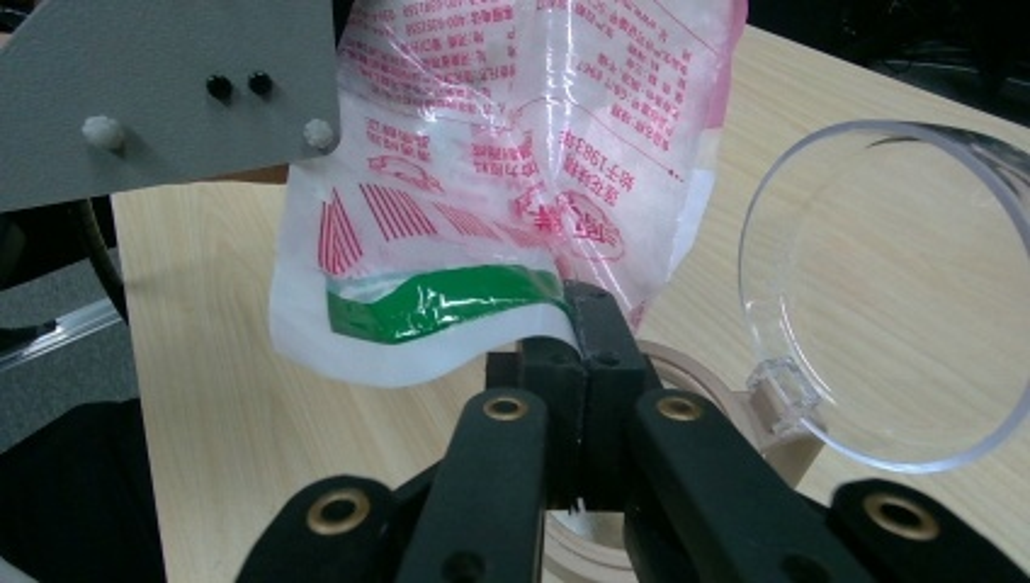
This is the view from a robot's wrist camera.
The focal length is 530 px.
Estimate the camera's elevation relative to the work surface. roughly 24.5 cm
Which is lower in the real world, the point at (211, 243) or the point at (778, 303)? the point at (211, 243)
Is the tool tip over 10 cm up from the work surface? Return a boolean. true
